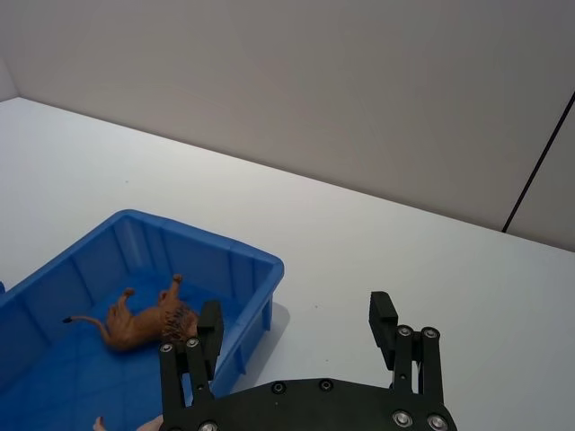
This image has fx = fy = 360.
measured depth of the spot at pixel (485, 249) = 16.6 inches.
camera depth of the spot at pixel (374, 407) = 4.2 inches.
the spot at pixel (421, 118) z distance from camera = 16.8 inches.
